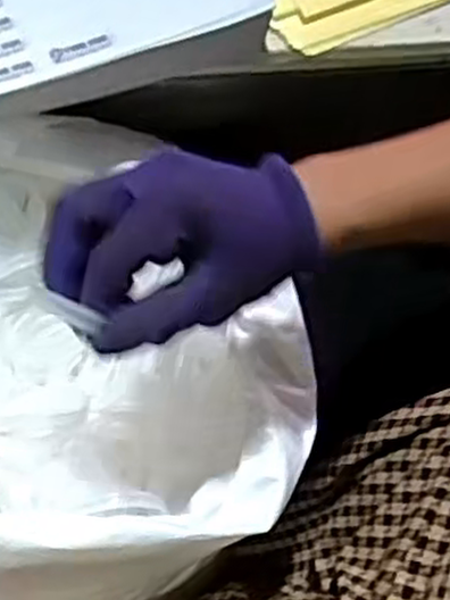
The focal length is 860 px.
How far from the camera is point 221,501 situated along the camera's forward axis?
49.5 cm

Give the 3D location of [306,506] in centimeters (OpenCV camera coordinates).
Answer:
(6.0, 15.2, 62.2)

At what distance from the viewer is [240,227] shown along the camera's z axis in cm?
39.6

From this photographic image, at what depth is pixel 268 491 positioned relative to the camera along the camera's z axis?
0.50m

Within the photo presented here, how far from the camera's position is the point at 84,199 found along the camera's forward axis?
0.39 m

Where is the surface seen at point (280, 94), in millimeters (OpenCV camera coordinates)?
(37, -140, 609)

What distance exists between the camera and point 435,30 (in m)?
0.58

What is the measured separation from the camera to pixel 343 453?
0.59 meters

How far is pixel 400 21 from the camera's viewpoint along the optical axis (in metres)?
0.59

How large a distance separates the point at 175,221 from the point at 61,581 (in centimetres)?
23.9

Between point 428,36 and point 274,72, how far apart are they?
102 mm

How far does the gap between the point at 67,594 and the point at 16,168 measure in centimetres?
28.9

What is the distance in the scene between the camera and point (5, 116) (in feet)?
1.76

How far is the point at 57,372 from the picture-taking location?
0.59 meters

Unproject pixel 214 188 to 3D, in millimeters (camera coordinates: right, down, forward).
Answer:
(-5, -50, 391)

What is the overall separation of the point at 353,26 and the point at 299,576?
39.3cm
